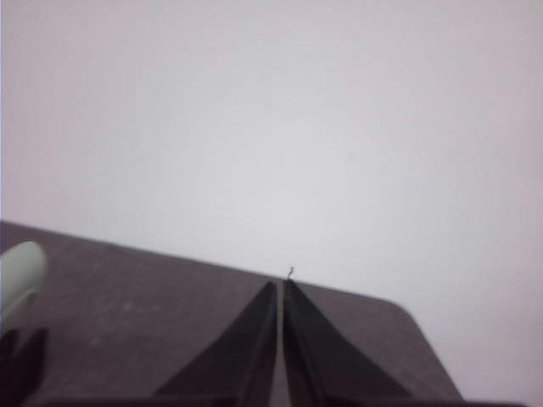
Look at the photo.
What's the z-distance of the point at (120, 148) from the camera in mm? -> Roughly 724 mm
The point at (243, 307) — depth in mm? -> Roughly 693 mm
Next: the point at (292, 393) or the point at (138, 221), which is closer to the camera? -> The point at (292, 393)
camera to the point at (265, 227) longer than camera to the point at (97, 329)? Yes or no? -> Yes
